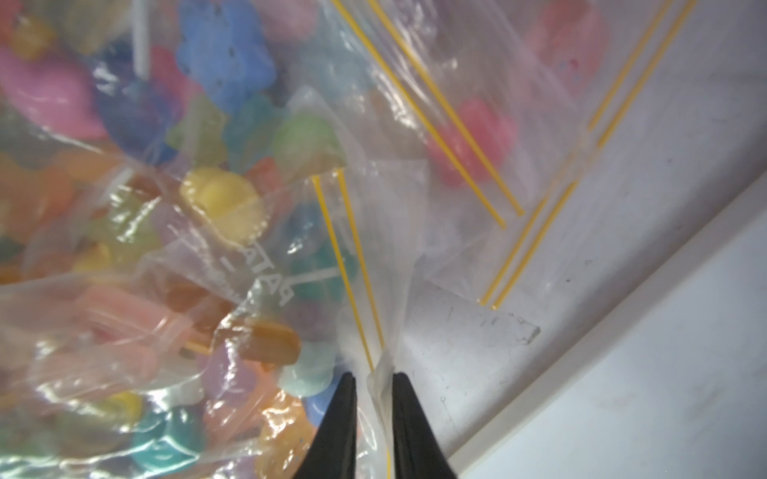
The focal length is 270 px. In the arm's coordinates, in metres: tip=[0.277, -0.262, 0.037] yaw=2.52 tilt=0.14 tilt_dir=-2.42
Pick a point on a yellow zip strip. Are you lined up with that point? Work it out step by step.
Yellow zip strip: at (659, 55)
Going straight down, the gripper lands at: (377, 359)
Gap right in the image ~ 0.076 m
Gap up in the image ~ 0.098 m
Image right, in the arm's axes = (cos(yaw), sin(yaw)) = (cos(2.52), sin(2.52)) = (-0.813, 0.582)
Image up, in the arm's axes = (-sin(yaw), cos(yaw)) = (-0.582, -0.813)
Move = gap right * image right + gap up * image up = 0.076 * (-0.813, 0.582) + 0.098 * (-0.582, -0.813) = (-0.119, -0.035) m
New position = tip + move = (0.277, -0.262) + (-0.119, -0.035) = (0.158, -0.297) m
Length of the move = sqrt((-0.119)**2 + (-0.035)**2) = 0.124 m
Lined up (within 0.02 m)? 0.124 >= 0.02, so no
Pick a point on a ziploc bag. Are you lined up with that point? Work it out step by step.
Ziploc bag: at (171, 368)
Going straight down, the gripper lands at: (377, 359)
Gap right in the image ~ -0.061 m
Gap up in the image ~ 0.019 m (as if seen from straight overhead; perspective puts the point's pixel below the landing spot)
Image right, in the arm's axes = (cos(yaw), sin(yaw)) = (cos(2.52), sin(2.52)) = (-0.813, 0.582)
Image up, in the arm's axes = (-sin(yaw), cos(yaw)) = (-0.582, -0.813)
Move = gap right * image right + gap up * image up = -0.061 * (-0.813, 0.582) + 0.019 * (-0.582, -0.813) = (0.039, -0.051) m
New position = tip + move = (0.277, -0.262) + (0.039, -0.051) = (0.316, -0.313) m
Length of the move = sqrt(0.039**2 + (-0.051)**2) = 0.064 m
Lined up (within 0.02 m)? 0.064 >= 0.02, so no
